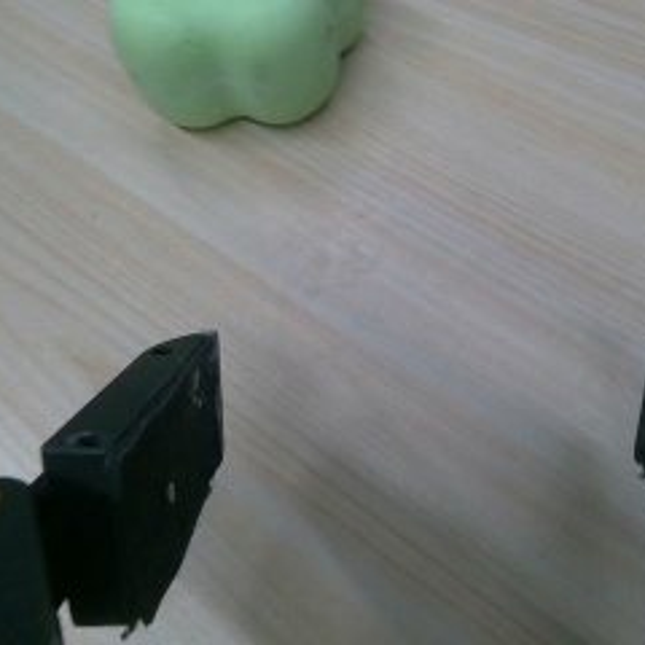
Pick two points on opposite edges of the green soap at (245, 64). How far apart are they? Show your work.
Real size ≈ 4.9 cm
Opposite edges: (124, 64), (339, 64)
Size in the image = 339 - 124 = 215 px
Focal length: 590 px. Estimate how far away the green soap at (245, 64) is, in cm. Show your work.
Depth = focal length * real size / size in the image = 590 * 4.9 / 215 = 13.4 cm
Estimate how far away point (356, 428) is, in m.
0.121
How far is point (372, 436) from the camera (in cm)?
12.0
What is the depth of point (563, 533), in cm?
11.0
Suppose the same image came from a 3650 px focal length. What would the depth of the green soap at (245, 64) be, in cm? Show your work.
Depth = focal length * real size / size in the image = 3650 * 4.9 / 215 = 83.2 cm
